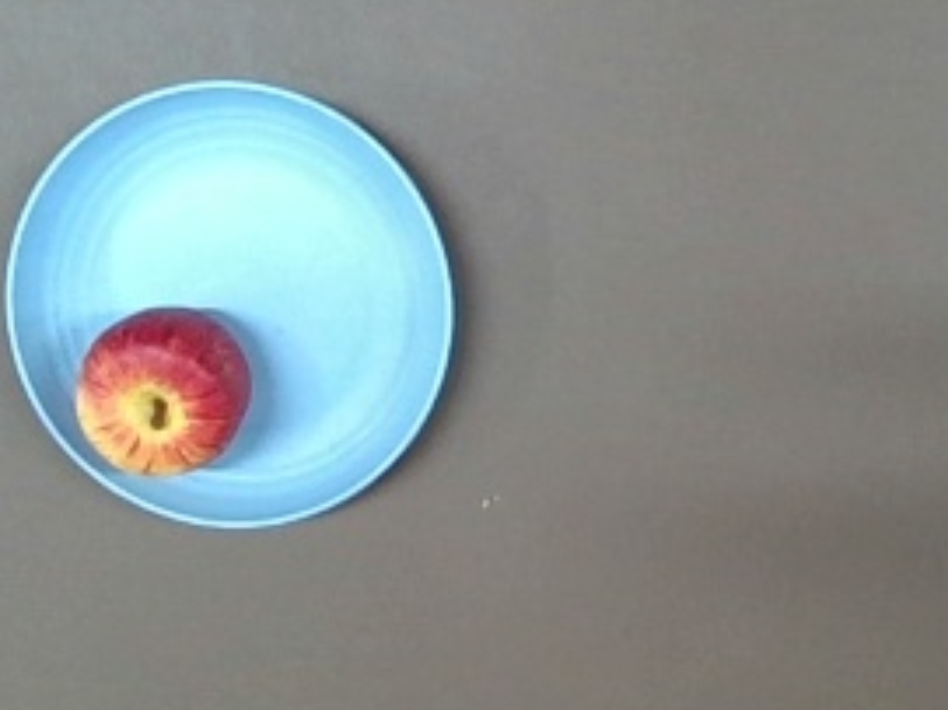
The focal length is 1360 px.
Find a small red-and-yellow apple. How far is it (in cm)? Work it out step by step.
Location: (162, 386)
Opposite edges: (78, 391), (250, 391)
Apparent size = 250 − 78 = 172 px
Physical size ≈ 7.0 cm
Distance = focal length × physical size ÷ apparent size = 1360 × 7.0 ÷ 172 = 55.3 cm
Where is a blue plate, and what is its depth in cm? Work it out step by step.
Location: (232, 201)
Opposite edges: (8, 304), (453, 304)
Apparent size = 453 − 8 = 445 px
Physical size ≈ 19.8 cm
Distance = focal length × physical size ÷ apparent size = 1360 × 19.8 ÷ 445 = 60.5 cm
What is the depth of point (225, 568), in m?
0.64
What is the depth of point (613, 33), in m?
0.61
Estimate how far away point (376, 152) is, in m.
0.59
